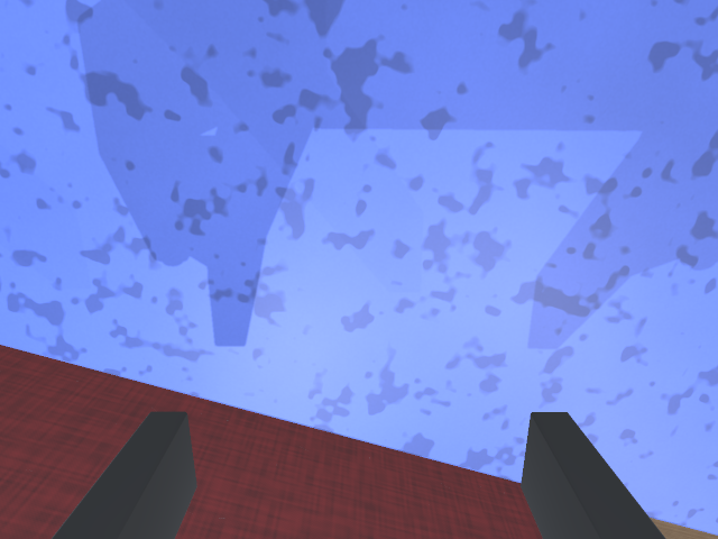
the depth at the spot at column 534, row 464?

Estimated at 9.7 centimeters.

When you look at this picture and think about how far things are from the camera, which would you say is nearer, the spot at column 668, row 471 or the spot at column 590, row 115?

the spot at column 590, row 115

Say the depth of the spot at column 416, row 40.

Roughly 10.7 centimeters from the viewpoint.

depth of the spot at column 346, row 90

Approximately 11.0 centimeters.

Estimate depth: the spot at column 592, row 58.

10.8 centimeters or so.

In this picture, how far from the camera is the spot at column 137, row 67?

The spot at column 137, row 67 sits about 10.9 centimeters away.

